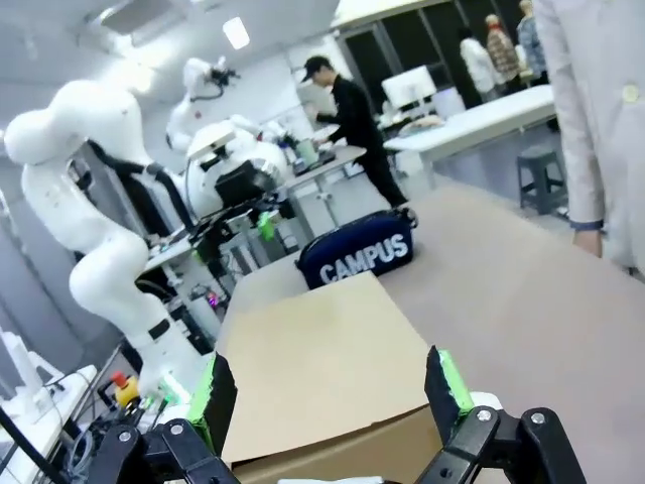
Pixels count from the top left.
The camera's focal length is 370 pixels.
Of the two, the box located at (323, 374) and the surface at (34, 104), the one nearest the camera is the box located at (323, 374).
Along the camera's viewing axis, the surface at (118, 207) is four hundred seventy-four centimetres out.
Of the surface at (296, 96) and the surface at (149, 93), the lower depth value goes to the surface at (149, 93).
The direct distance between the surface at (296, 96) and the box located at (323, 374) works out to five hundred seventy-six centimetres.
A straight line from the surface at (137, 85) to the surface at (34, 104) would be one hundred forty-six centimetres long.
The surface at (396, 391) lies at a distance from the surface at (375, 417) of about three centimetres.
